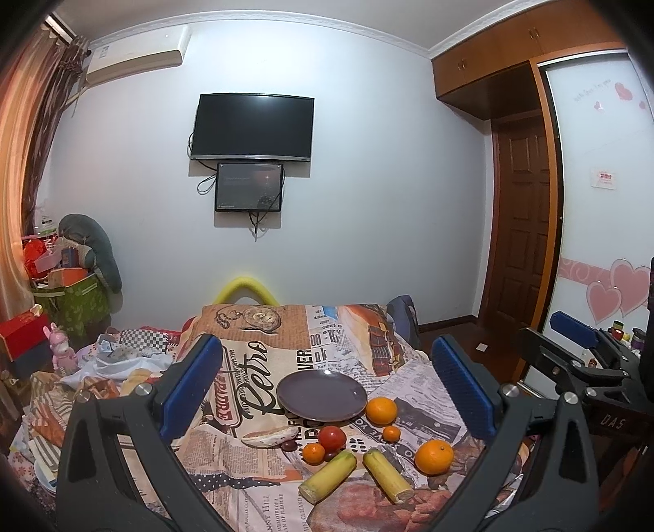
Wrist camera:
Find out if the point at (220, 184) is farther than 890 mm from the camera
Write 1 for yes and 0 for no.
1

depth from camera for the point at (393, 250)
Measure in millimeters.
About 1786 mm from the camera.

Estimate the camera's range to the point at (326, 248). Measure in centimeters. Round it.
The camera is 164 cm from the point at (326, 248).

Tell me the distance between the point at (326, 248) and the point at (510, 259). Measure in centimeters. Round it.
Just about 160 cm.

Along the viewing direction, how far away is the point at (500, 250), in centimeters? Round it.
It's about 188 cm away.

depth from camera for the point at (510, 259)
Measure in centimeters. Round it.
It's about 177 cm away.

